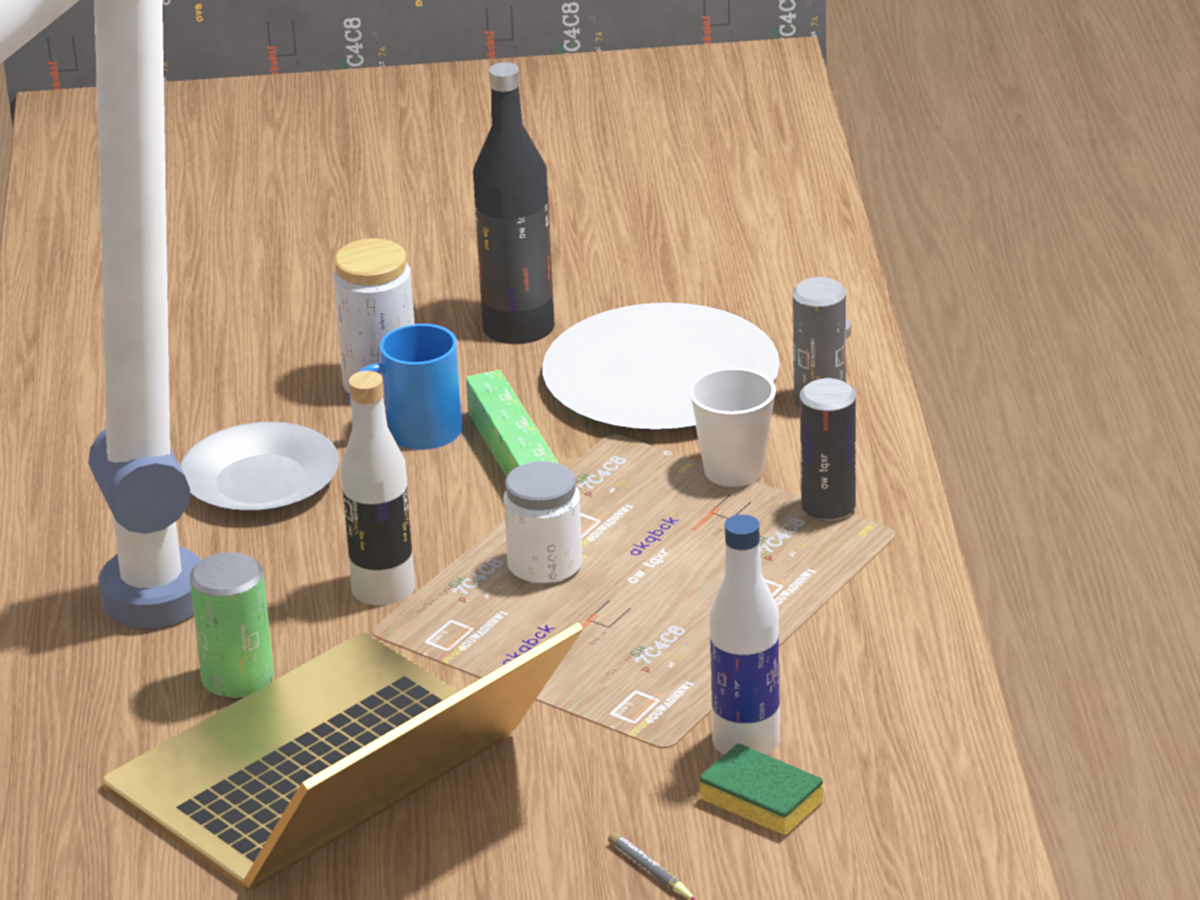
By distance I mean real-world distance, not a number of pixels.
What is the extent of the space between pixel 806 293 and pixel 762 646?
1.871 ft

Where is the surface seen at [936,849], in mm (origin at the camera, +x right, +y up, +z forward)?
(286, -340, 3214)

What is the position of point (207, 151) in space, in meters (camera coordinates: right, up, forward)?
(-0.447, 0.340, 4.301)

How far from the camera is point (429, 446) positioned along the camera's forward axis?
3.763 metres

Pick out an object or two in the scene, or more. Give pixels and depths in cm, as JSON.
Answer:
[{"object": "cup", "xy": [733, 423], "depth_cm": 363.2}]

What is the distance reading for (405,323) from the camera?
3.802 meters

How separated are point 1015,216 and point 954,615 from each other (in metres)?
2.010

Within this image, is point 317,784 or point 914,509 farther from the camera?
point 914,509

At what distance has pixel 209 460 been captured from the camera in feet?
12.278

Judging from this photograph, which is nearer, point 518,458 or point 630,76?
point 518,458

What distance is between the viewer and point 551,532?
11.555 feet

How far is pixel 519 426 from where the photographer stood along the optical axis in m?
3.709

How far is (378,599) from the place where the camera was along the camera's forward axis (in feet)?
11.615

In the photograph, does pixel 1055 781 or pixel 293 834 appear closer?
pixel 293 834

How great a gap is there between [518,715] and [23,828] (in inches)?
17.40

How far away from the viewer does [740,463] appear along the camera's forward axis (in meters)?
3.666

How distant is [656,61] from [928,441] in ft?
2.863

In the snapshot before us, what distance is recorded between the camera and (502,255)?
386.8cm
